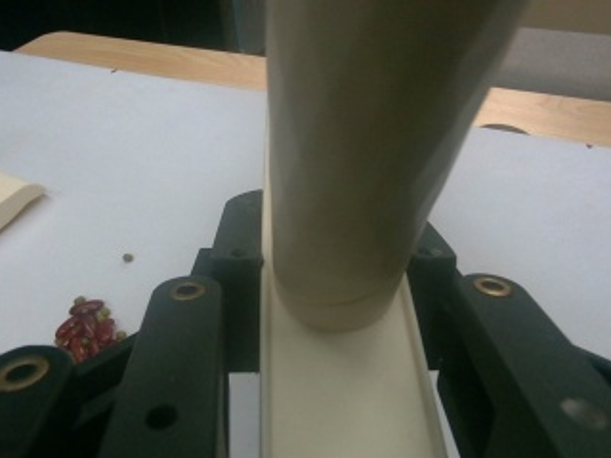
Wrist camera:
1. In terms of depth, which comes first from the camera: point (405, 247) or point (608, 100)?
Going with point (405, 247).
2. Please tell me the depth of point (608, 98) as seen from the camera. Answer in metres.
The depth is 1.594 m.
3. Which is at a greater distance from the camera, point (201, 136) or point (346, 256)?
Point (201, 136) is the more distant one.
